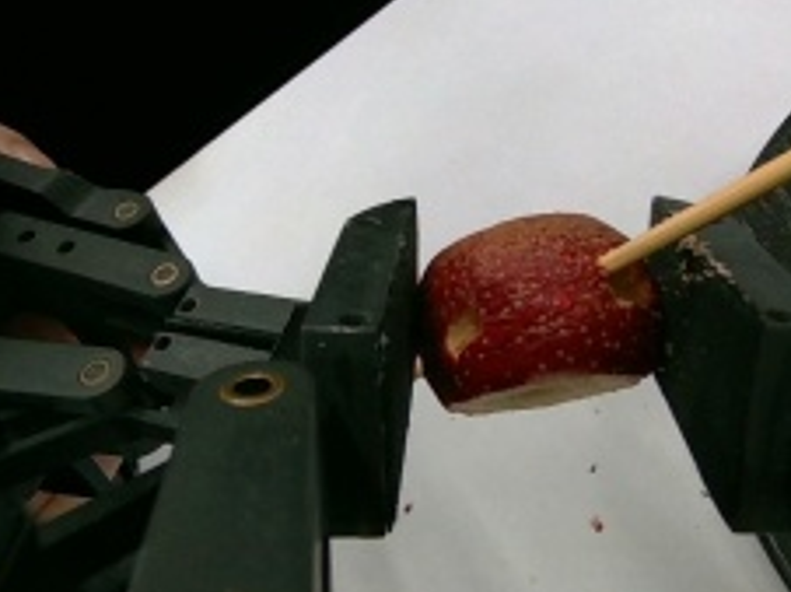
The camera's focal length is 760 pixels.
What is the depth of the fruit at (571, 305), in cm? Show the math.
Real size ≈ 2.8 cm
Endpoints: (420, 327), (655, 293)
Size in the image = sqrt((655 - 420)^2 + (327 - 293)^2) = 237 px
Depth = focal length * real size / size in the image = 760 * 2.8 / 237 = 9.0 cm
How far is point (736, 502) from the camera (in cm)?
7.6
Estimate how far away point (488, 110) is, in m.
0.327
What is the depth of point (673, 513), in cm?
17.2
